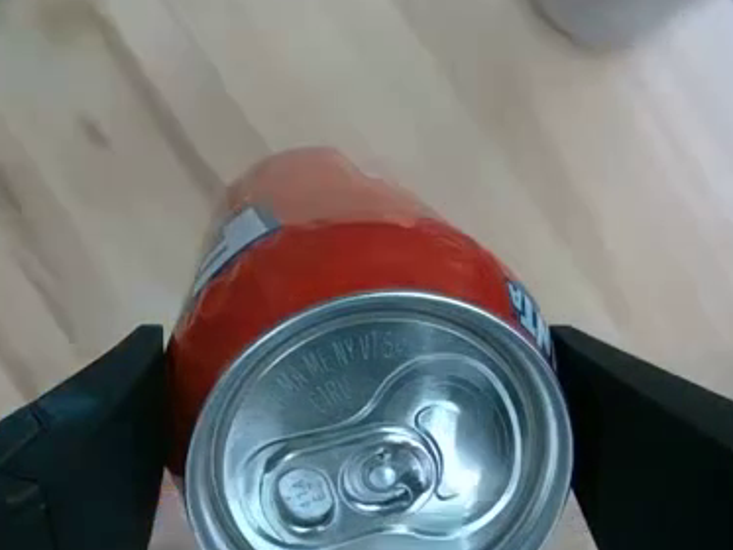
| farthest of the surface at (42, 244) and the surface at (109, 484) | surface at (42, 244) |
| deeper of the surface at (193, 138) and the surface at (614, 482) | surface at (193, 138) |
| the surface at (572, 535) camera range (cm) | 25.9 |
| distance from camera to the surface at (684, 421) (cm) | 7.5 |
